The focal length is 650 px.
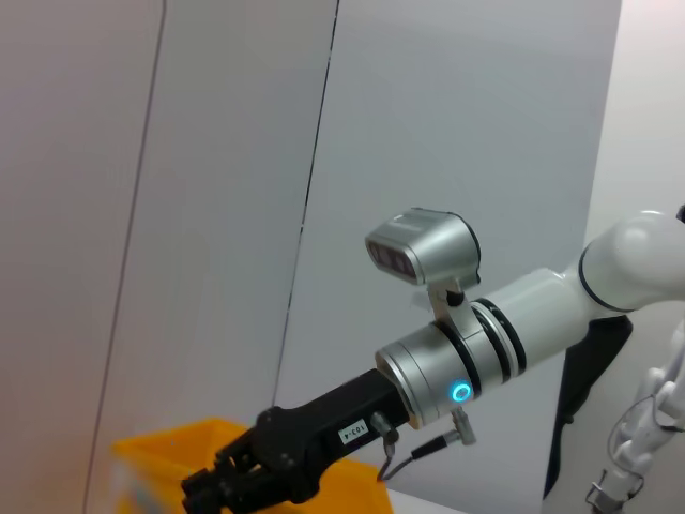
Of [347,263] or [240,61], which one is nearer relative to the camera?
[240,61]

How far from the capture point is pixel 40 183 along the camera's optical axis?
49.0 cm

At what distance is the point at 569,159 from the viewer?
90.5cm

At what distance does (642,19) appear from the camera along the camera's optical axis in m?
2.470

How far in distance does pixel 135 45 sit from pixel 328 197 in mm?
461

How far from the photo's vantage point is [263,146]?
2.703 ft

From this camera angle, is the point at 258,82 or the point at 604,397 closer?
the point at 258,82

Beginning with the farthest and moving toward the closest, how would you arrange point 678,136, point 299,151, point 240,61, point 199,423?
point 678,136, point 299,151, point 240,61, point 199,423

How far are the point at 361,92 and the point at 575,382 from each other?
5.140ft

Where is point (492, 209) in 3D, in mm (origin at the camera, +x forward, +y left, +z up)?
(927, -223, 72)

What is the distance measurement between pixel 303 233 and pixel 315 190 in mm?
69

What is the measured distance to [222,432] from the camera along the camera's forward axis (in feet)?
2.107

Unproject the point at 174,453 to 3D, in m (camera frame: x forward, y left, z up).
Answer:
(0.594, 0.145, -0.175)

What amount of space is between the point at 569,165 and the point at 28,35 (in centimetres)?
69.8

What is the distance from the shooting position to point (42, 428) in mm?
536

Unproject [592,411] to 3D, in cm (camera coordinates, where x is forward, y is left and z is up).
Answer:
(250.1, -97.6, -57.8)

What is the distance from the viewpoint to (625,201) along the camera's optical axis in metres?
2.478

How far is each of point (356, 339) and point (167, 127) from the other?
1.515ft

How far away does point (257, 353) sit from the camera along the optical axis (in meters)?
0.909

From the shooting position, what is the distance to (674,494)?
2.358 metres

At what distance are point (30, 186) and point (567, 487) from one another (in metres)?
2.486

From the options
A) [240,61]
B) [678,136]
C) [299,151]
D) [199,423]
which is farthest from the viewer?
[678,136]

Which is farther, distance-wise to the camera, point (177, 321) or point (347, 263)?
point (347, 263)
